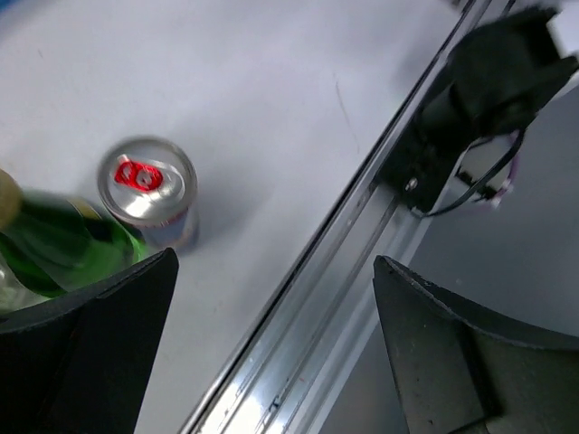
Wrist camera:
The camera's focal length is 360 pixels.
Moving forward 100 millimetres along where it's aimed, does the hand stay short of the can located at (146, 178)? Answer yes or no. No.
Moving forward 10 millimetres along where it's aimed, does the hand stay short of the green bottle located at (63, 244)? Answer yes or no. Yes.
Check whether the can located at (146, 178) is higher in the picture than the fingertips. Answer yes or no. Yes.
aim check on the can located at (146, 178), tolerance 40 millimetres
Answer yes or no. No.
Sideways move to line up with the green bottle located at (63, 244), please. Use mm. Left 118 millimetres.
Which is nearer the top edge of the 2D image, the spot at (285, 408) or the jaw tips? The jaw tips.
